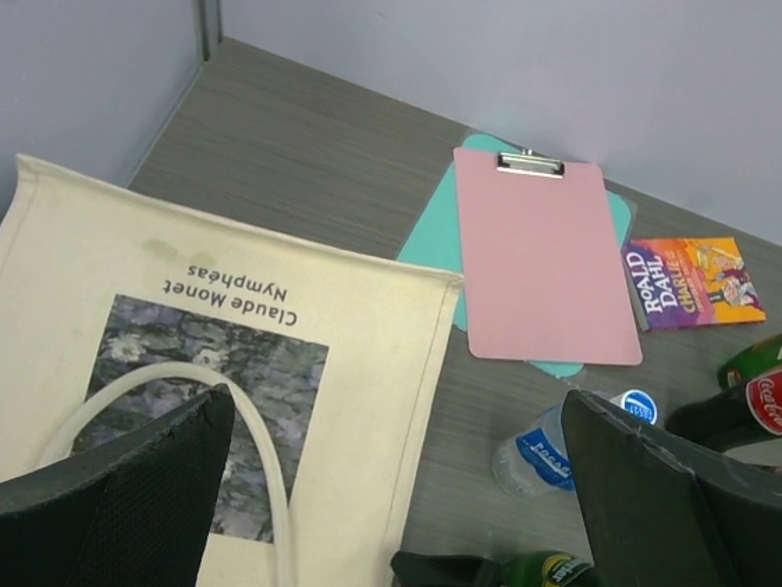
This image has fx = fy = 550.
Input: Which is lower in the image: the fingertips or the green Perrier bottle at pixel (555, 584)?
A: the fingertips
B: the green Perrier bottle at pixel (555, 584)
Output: B
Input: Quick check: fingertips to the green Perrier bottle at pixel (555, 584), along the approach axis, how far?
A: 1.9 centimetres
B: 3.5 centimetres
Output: B
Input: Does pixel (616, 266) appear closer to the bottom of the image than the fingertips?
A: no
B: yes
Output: A
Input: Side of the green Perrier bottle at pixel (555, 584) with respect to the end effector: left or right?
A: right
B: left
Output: A
